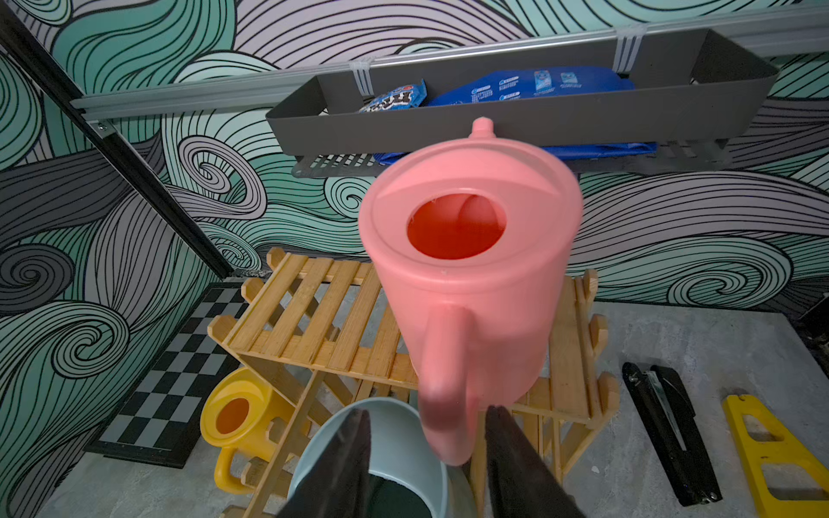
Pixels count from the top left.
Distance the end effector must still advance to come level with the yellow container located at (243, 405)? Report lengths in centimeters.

20.2cm.

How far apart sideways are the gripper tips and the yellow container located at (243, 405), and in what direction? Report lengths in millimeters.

My estimate is 243mm to the left.

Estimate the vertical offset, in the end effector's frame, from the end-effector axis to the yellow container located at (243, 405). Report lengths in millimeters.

Move 255mm down.

